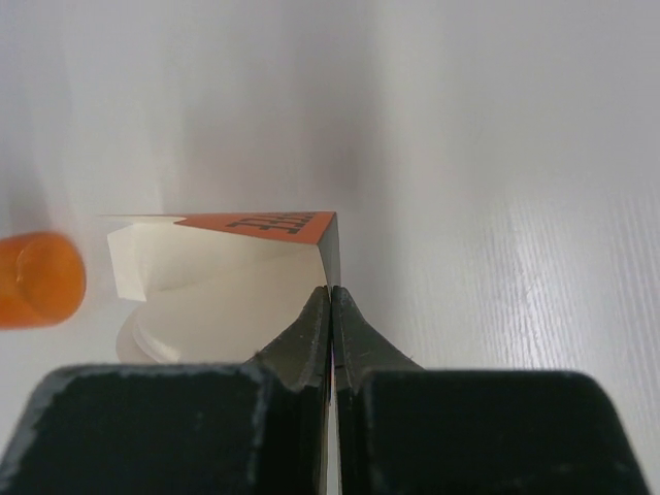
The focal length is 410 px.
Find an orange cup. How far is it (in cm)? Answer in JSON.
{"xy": [38, 279], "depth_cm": 33.7}
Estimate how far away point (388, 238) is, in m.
0.294
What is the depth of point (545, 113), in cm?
26.2
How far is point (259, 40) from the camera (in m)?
0.312
